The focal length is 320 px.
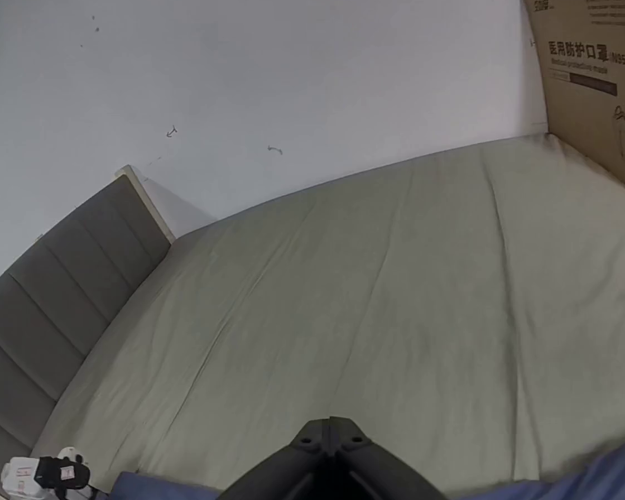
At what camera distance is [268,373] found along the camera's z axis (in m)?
0.443

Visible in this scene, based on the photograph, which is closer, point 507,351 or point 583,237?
point 507,351

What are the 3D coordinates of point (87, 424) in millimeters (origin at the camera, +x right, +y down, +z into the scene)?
(-492, 353, 496)

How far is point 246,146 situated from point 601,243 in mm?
1041

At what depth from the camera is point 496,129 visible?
89.3 cm

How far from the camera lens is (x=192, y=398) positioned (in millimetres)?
457

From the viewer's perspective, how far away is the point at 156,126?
3.463 feet

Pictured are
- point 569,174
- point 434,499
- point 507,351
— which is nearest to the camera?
point 434,499

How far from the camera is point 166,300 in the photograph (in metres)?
0.805

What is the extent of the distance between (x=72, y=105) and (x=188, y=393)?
4.286ft

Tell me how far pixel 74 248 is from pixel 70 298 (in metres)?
0.162

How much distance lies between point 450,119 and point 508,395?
2.933 ft

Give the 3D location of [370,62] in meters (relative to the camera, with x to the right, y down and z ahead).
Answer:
(0.168, -0.579, 0.861)

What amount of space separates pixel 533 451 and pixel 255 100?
110.1 cm

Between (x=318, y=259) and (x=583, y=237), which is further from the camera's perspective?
(x=318, y=259)

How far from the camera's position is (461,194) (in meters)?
0.670

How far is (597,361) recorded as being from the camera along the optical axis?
0.246 m

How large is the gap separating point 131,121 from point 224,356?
1029mm

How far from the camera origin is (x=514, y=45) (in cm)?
73.2

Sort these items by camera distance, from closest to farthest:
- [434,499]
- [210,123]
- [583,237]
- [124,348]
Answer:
[434,499], [583,237], [124,348], [210,123]

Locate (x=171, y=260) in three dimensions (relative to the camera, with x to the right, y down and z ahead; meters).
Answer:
(-0.514, 0.027, 1.083)

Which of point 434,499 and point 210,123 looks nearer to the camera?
point 434,499

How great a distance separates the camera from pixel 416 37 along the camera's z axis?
793mm
